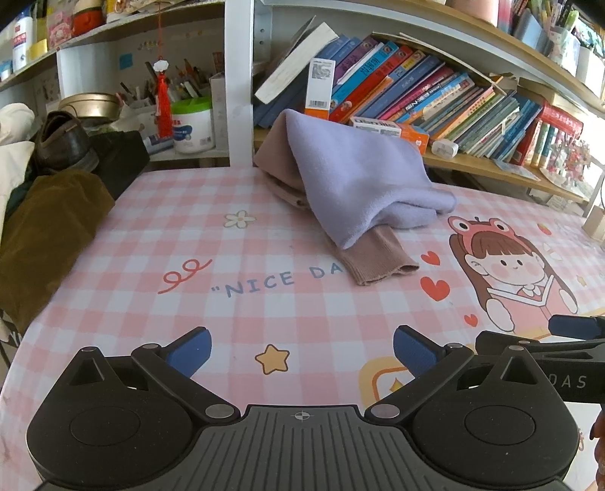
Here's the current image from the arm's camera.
Question: Could you work out the distance between the white tub at (193, 125) and the pink checked table mat at (189, 264) in inches? Round it.
Answer: 12

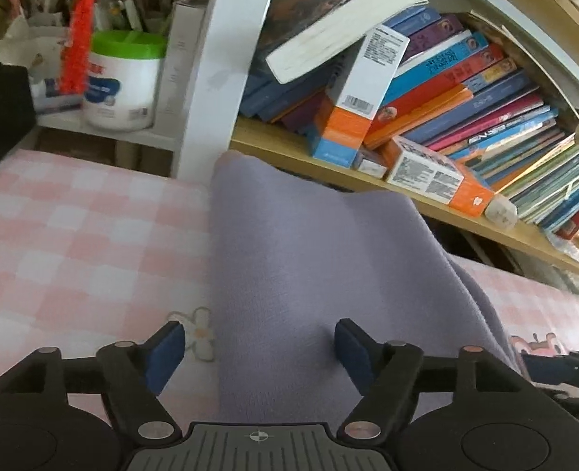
Question: Could you work out the distance between the pink checked cloth at (46, 256) and the lilac sweater at (307, 256) in inches? Round it.
Answer: 7

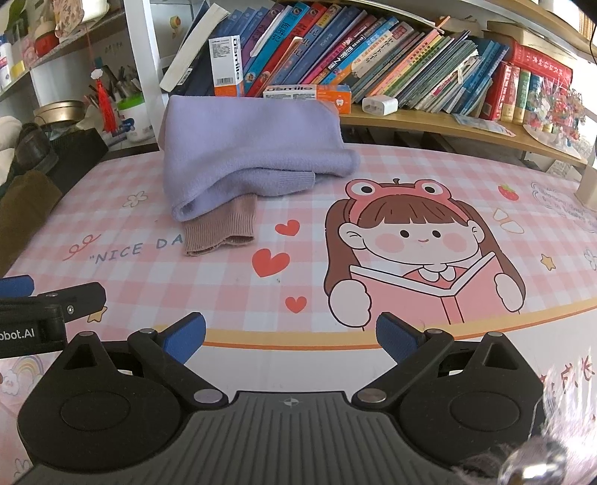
Question: Could you work out the distance between the spot at pixel (77, 350) and the small white charger at (380, 104) in inches? Round it.
Answer: 19

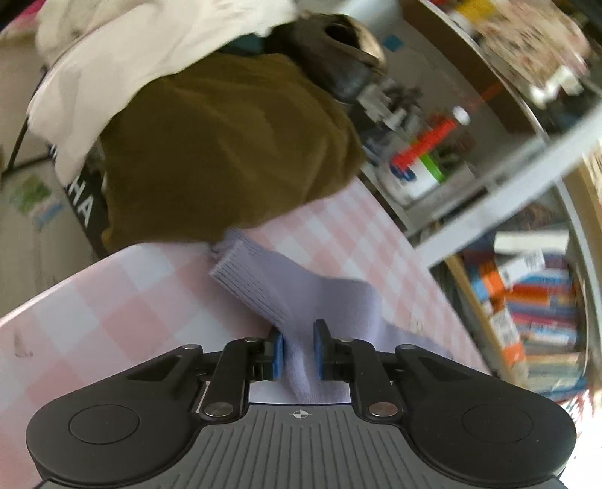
Question: Could you work out the distance between the olive-brown garment at (226, 151) and the white tub at (414, 181) in inches? Round it.
Answer: 14

